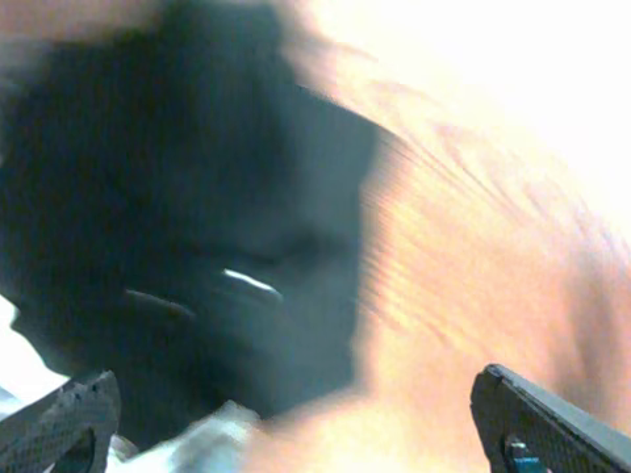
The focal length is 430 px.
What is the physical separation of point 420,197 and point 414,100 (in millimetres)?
119

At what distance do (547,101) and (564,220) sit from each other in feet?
0.673

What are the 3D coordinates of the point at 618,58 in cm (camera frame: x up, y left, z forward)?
(20.2, -34.4, 49.5)

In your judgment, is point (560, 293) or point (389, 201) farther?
point (560, 293)

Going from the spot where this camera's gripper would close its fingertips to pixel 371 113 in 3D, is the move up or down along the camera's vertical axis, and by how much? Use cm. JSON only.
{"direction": "up", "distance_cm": 17.0}

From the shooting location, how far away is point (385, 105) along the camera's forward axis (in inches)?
19.37

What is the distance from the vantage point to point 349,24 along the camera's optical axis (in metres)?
0.470

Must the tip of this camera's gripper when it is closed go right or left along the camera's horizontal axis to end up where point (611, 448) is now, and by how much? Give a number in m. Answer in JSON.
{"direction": "right", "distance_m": 0.046}

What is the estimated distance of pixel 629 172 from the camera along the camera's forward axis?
706mm

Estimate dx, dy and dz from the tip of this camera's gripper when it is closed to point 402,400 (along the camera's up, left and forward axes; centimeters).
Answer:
(-14.5, -10.0, 37.4)

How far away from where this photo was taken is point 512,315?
23.37 inches

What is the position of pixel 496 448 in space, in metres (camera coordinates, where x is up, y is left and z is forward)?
(-0.043, -0.037, 0.088)

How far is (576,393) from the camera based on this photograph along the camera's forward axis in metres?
0.671

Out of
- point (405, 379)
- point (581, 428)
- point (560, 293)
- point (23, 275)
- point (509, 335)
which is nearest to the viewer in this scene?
point (581, 428)

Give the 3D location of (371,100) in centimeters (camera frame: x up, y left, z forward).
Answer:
(15.2, -6.2, 47.9)

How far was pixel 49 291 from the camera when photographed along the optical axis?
20.5 cm

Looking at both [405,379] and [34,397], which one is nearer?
[34,397]

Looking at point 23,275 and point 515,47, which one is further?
point 515,47

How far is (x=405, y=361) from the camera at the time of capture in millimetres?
476

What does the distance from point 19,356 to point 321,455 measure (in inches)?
11.43

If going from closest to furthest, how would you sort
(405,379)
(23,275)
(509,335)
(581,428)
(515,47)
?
(581,428) → (23,275) → (405,379) → (515,47) → (509,335)

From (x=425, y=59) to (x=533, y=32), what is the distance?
119 millimetres

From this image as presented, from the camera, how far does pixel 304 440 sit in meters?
0.396

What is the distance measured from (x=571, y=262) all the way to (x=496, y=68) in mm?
342

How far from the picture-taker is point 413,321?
48.8cm

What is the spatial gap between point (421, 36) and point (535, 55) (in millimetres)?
138

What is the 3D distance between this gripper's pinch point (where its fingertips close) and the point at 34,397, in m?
0.192
